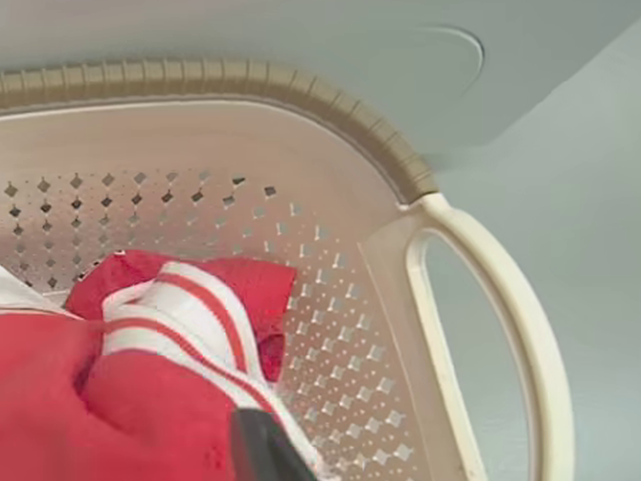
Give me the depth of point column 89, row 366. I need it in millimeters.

Around 172 mm

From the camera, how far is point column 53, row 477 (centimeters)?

Around 14.8 cm

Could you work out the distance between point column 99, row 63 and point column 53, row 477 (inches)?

Around 4.6 in

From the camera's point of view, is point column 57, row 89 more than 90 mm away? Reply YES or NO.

YES

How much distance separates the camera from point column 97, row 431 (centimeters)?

Around 15.3 cm

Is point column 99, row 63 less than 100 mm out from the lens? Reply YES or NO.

NO

